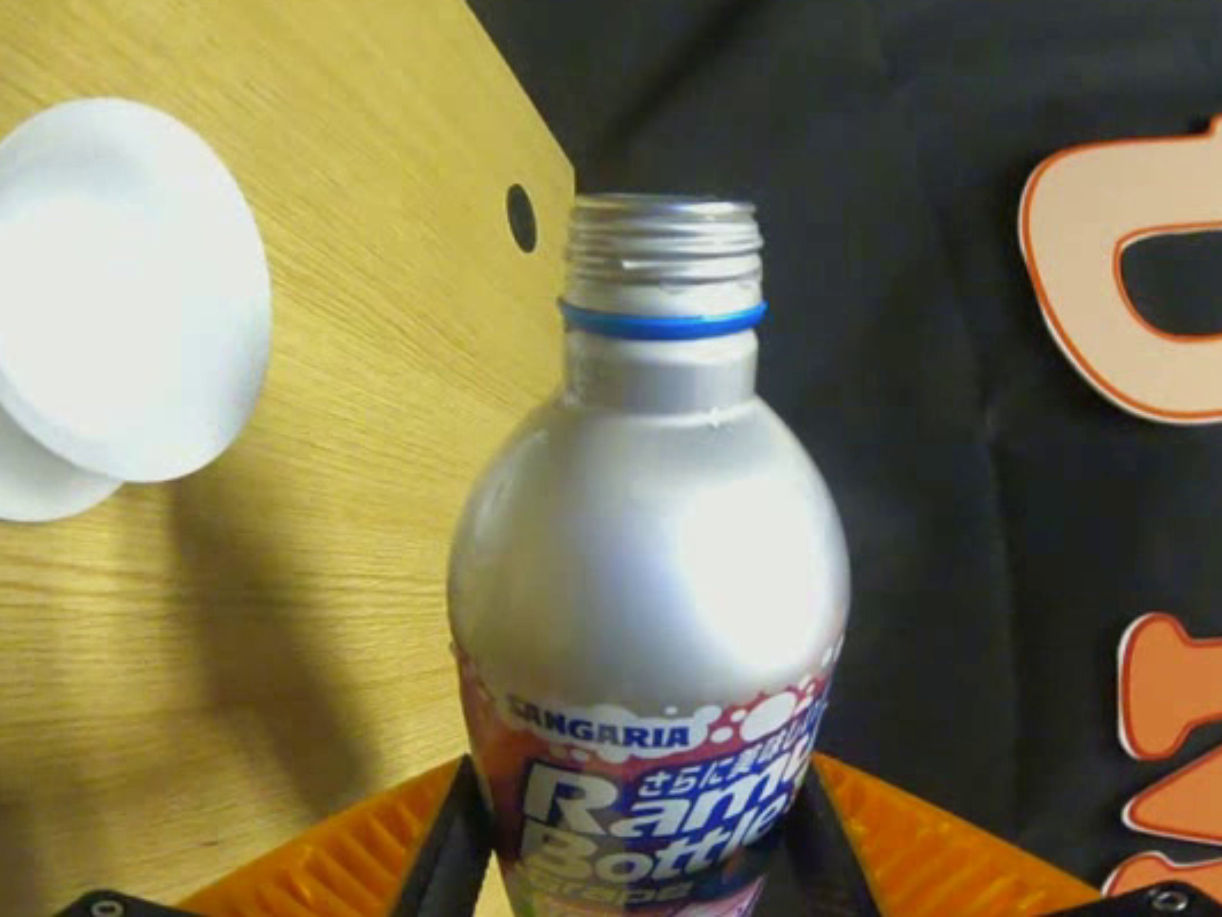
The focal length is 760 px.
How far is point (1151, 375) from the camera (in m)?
0.429
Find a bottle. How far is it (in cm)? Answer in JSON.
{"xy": [648, 555], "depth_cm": 9.1}
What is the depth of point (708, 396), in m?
0.094
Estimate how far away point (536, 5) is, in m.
0.540
